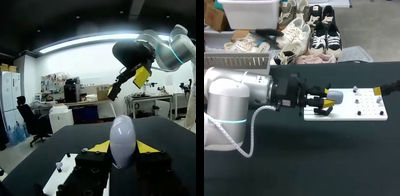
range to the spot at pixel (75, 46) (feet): 11
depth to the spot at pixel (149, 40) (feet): 1
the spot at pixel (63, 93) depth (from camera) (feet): 11
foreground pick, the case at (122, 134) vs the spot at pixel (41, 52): case at (122, 134)
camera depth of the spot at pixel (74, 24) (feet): 9
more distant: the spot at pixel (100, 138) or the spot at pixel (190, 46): spot at pixel (100, 138)
